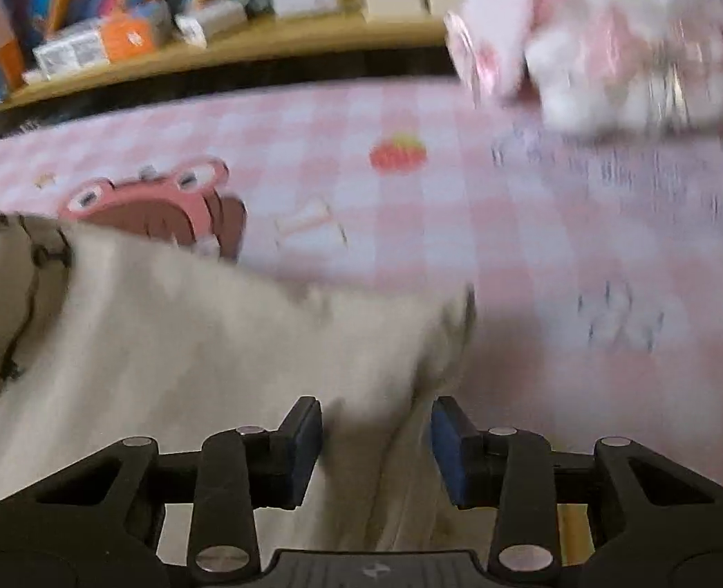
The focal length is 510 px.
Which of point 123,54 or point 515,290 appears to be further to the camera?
point 123,54

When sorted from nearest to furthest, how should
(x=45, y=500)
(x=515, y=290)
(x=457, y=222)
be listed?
(x=45, y=500), (x=515, y=290), (x=457, y=222)

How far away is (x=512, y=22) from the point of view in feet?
0.980

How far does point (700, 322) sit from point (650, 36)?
18.6cm

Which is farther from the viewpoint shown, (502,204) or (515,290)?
(502,204)

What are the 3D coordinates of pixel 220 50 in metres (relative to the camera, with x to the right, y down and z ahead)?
(-0.128, -0.219, 0.419)

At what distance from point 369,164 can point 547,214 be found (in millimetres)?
118

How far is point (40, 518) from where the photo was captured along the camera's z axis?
57 millimetres

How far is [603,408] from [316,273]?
0.507 ft

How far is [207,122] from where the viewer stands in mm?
399

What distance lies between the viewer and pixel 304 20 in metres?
0.431

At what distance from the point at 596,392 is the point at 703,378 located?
0.184ft

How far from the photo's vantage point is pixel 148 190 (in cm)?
34.3

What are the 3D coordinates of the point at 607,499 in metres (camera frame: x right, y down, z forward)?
(0.039, 0.033, 0.072)

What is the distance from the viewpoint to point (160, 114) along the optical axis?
16.73 inches

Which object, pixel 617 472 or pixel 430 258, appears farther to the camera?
pixel 430 258

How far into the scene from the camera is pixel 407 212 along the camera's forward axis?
0.291 metres

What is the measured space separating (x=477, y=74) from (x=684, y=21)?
0.513 feet

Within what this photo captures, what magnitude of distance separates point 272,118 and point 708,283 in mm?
325

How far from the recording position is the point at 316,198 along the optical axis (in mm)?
309

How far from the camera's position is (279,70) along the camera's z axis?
0.439 metres

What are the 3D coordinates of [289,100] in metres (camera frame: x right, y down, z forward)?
(-0.060, -0.159, 0.403)

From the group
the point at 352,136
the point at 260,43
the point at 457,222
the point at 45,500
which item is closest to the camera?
the point at 45,500
